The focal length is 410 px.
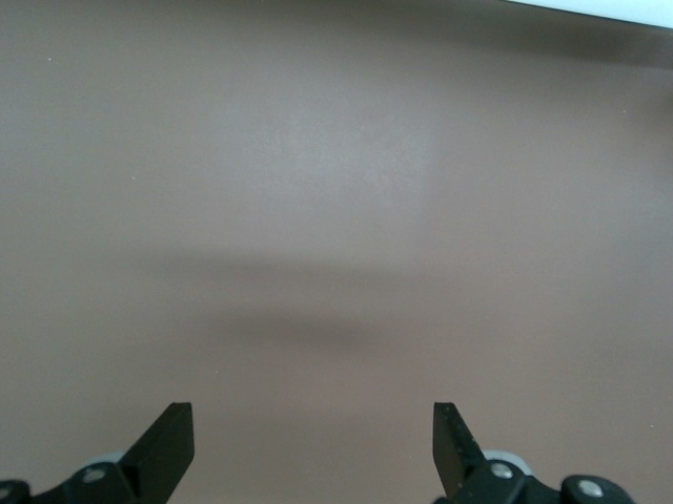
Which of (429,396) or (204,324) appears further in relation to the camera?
(429,396)

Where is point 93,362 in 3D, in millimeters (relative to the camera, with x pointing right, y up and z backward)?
(-340, -146, -556)

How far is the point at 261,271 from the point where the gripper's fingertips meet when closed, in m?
0.407

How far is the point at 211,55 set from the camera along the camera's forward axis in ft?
1.688

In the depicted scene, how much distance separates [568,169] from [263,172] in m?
0.423

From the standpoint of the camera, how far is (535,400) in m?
0.611

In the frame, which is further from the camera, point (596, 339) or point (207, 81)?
point (596, 339)

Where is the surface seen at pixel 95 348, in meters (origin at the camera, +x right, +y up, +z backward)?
(-0.335, -0.126, -0.554)

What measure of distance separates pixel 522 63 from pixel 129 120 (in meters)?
0.522

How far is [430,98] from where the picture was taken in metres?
0.541

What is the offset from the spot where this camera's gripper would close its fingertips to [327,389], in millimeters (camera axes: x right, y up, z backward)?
(-7, -128, -419)

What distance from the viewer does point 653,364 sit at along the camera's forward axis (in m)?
0.617

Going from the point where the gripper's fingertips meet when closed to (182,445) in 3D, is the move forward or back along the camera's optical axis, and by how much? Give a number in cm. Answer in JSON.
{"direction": "back", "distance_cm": 2.3}

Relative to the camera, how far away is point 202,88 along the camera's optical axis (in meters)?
0.519

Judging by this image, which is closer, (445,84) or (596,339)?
(445,84)

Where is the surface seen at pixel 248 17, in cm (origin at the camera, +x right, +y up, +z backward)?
(-11.5, 30.3, -51.1)

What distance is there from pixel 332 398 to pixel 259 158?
0.352 m

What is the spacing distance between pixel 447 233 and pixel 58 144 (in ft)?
1.722

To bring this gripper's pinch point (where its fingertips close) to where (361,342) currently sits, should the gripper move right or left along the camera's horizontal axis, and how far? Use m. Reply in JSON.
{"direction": "right", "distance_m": 0.041}

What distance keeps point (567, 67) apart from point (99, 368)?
29.97 inches

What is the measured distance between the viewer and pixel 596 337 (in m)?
0.605

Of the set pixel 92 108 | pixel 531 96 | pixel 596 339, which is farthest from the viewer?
pixel 596 339

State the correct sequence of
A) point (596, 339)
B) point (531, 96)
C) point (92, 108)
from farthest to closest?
1. point (596, 339)
2. point (531, 96)
3. point (92, 108)

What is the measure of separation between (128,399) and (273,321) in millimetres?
232

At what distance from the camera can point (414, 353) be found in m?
0.587

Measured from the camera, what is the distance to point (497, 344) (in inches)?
23.41

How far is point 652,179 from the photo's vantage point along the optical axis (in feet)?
1.898
